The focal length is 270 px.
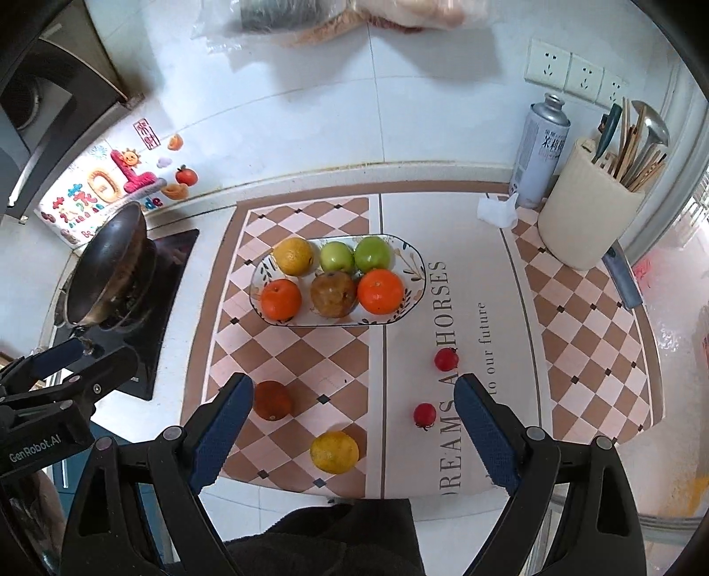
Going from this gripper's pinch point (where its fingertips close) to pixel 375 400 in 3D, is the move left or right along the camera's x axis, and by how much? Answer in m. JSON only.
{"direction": "right", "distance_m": 0.030}

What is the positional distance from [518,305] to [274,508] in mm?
1207

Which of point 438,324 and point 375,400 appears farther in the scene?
point 438,324

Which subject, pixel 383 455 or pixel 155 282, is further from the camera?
pixel 155 282

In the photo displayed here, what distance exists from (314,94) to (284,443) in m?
0.551

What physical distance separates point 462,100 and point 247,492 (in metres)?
1.514

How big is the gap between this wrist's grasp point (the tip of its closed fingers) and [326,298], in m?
0.235

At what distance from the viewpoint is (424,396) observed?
0.340 m

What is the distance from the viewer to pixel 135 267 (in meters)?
0.399

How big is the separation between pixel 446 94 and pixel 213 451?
0.529 metres

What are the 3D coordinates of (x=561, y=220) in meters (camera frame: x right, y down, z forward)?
(0.357, -0.137, 0.352)

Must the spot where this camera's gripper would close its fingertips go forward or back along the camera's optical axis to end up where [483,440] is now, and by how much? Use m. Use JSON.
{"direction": "back", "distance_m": 0.051}

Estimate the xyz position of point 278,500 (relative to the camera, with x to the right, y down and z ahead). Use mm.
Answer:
(-322, 864, 925)

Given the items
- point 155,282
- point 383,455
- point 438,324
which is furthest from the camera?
point 155,282

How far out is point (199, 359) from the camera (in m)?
0.412

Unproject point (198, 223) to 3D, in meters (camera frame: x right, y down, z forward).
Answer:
(-0.381, -0.190, 0.580)

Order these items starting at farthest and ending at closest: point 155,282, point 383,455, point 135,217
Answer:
point 155,282, point 135,217, point 383,455

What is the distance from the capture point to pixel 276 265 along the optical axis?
0.457m

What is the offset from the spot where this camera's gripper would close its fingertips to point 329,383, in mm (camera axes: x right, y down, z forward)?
(-33, 78, 239)

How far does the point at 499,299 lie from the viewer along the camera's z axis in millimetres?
385

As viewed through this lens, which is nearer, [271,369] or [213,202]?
[271,369]

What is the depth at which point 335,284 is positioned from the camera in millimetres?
358

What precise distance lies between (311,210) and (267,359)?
1.001 ft

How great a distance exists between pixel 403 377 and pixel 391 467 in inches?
4.88

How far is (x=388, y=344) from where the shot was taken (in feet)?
1.251

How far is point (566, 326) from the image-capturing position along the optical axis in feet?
1.124

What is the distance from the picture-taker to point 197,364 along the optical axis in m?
0.409
